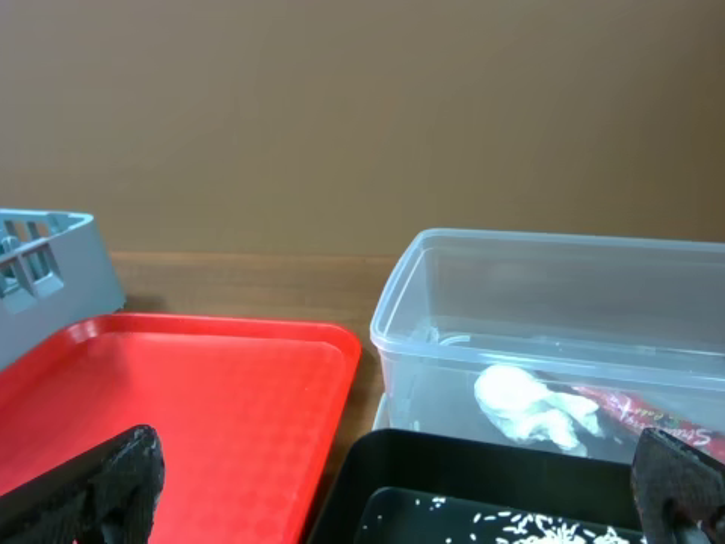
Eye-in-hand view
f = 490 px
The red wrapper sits 23 centimeters from the gripper's fingertips.
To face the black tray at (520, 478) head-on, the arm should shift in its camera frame down.
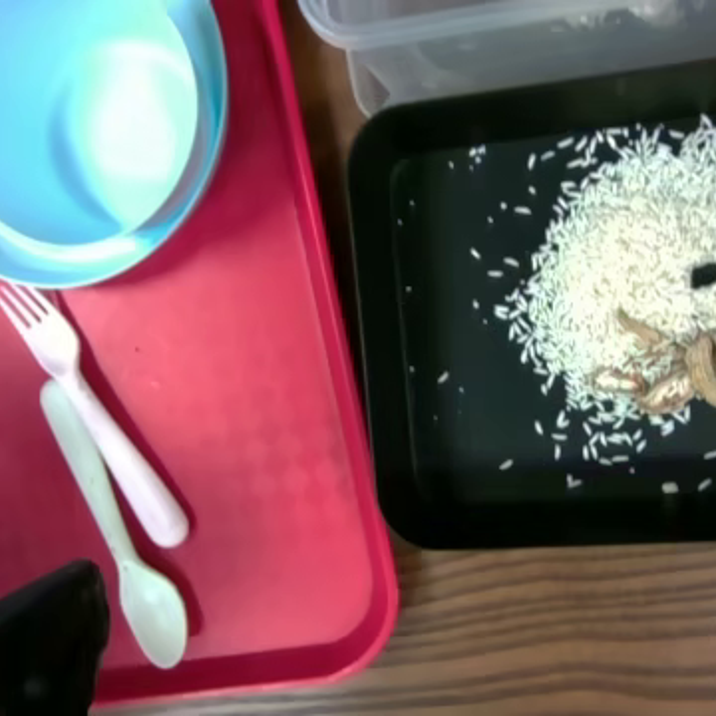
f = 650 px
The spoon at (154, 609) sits 28 centimeters from the gripper's fingertips.
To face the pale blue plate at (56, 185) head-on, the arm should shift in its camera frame up.
